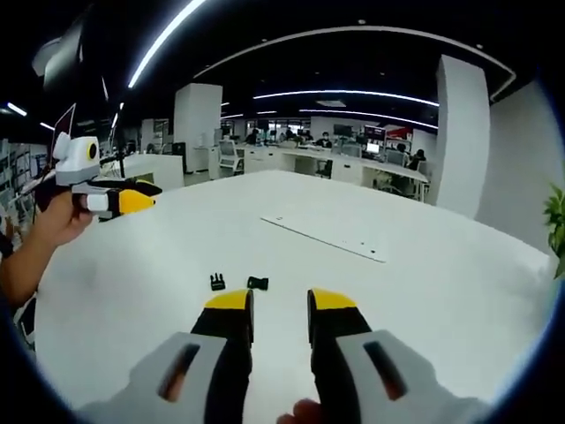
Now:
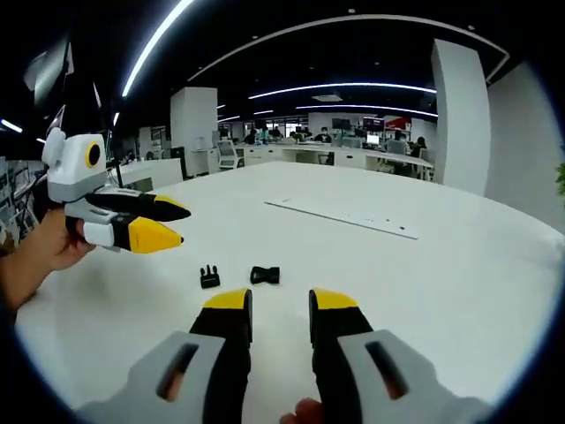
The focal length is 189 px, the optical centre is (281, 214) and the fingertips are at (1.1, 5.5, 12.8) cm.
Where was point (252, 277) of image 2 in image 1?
[249, 285]
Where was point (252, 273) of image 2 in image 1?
[249, 281]
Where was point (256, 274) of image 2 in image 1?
[251, 282]
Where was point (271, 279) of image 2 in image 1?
[264, 287]
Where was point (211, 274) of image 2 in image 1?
[218, 280]
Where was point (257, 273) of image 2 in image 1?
[252, 282]
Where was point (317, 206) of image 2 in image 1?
[305, 225]
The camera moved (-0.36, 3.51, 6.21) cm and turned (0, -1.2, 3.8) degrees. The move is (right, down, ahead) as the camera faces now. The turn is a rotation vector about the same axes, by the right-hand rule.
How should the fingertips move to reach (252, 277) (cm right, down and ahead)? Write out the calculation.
Same point in image 1: (249, 285)
Lens distortion: too large to triangulate
Depth ≈ 17.0 cm
Right of the camera ≈ -2.7 cm
Down from the camera ≈ 6.0 cm
Offset = (right, down, depth) - fingertips = (-2.7, 6.0, 17.0) - (1.1, 5.5, 12.8) = (-3.8, 0.5, 4.2) cm
Between the fingers? no
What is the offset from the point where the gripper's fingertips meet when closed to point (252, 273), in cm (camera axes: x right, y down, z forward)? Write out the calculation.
Same point in image 1: (249, 281)
Lens distortion: too large to triangulate
Depth ≈ 17.6 cm
Right of the camera ≈ -2.8 cm
Down from the camera ≈ 5.7 cm
Offset = (right, down, depth) - fingertips = (-2.8, 5.7, 17.6) - (1.1, 5.5, 12.8) = (-3.9, 0.2, 4.8) cm
Between the fingers? no
